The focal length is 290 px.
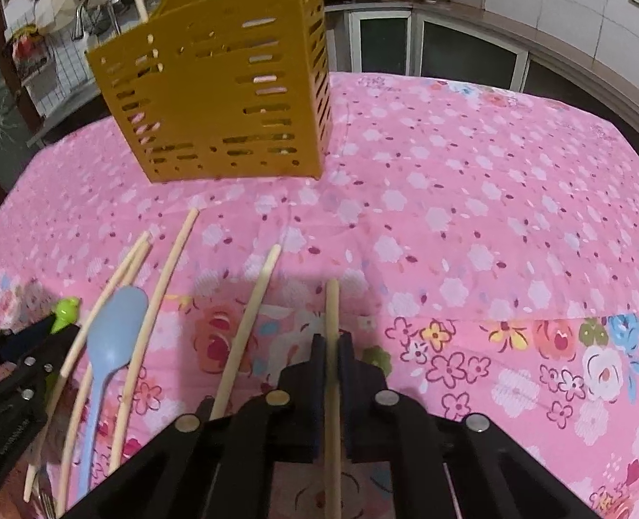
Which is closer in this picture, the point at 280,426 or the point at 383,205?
the point at 280,426

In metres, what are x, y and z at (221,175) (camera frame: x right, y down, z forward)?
(-0.073, -0.062, 0.202)

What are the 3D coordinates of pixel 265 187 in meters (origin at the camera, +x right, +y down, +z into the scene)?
(-0.036, -0.048, 0.190)

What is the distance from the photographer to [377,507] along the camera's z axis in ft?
0.28

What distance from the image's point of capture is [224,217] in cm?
17.9

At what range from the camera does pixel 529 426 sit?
0.09 m

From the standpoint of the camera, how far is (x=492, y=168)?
18.4 centimetres

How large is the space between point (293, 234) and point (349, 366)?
0.09m

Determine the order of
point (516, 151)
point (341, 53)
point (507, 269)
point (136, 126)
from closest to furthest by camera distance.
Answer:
point (507, 269) → point (136, 126) → point (516, 151) → point (341, 53)

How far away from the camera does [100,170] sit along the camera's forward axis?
0.24 m

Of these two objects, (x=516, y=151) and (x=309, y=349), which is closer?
(x=309, y=349)

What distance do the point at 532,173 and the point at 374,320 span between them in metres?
0.18

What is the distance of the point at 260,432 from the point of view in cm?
6.5

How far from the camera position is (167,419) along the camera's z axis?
0.11 meters

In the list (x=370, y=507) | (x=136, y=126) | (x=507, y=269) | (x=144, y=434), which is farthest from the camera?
(x=136, y=126)

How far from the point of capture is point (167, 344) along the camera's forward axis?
0.439 feet

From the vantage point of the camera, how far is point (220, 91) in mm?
146

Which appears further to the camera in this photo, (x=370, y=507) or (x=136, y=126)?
(x=136, y=126)

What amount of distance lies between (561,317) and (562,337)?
0.01 m

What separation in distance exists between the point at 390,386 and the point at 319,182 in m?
0.13

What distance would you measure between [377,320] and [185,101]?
0.558 feet

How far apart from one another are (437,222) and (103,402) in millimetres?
218

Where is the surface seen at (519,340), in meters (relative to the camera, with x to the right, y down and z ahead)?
(0.098, 0.039, 0.115)
